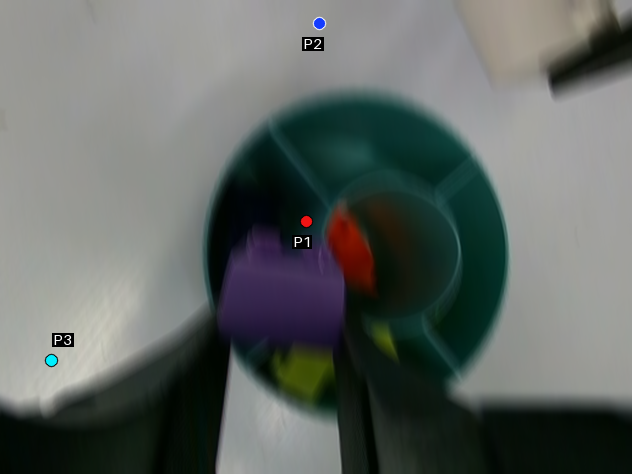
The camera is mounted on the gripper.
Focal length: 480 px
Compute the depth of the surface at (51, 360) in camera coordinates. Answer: Looks like 26.1 centimeters.
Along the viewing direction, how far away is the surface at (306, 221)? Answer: 22.2 centimeters or so.
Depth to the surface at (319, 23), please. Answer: Its depth is about 31.6 centimeters.
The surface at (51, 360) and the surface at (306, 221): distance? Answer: Best guess: 16.8 centimeters.
